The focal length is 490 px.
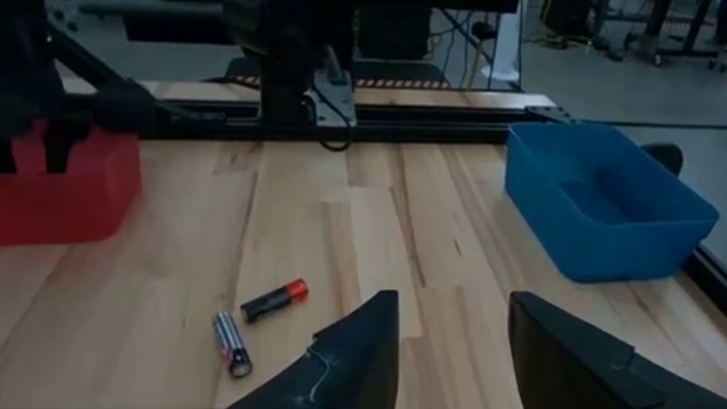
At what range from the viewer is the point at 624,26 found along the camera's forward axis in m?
4.494

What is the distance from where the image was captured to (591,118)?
2845mm

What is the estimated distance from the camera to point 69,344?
12.66 inches

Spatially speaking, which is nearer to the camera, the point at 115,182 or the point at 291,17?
the point at 115,182

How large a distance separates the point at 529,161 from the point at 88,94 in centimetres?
37.1

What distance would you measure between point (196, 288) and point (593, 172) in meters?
0.418

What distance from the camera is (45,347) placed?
1.046 ft

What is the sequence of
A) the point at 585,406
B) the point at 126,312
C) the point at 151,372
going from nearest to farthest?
1. the point at 585,406
2. the point at 151,372
3. the point at 126,312

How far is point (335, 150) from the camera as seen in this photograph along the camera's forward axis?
565mm

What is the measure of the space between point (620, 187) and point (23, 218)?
536 mm

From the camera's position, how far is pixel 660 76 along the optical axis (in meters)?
3.631

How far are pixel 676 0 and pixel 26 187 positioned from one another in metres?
5.221

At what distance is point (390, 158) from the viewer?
1.819ft

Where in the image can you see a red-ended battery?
[273, 300]

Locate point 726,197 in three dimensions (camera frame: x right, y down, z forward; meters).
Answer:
(1.716, -0.035, 2.134)

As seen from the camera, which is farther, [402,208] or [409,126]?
[409,126]

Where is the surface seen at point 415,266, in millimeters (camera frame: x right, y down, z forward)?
(44, 52, 398)

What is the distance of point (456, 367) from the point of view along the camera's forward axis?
1.022ft
